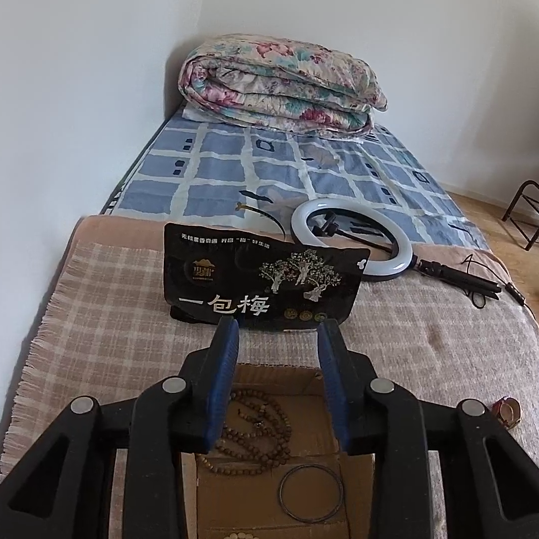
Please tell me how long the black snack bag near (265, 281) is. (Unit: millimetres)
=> approx. 236 millimetres
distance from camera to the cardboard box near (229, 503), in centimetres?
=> approx. 22.7 centimetres
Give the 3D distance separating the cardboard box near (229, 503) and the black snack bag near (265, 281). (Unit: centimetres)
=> approx. 25.8 centimetres
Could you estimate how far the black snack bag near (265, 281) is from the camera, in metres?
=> approx. 0.367 metres
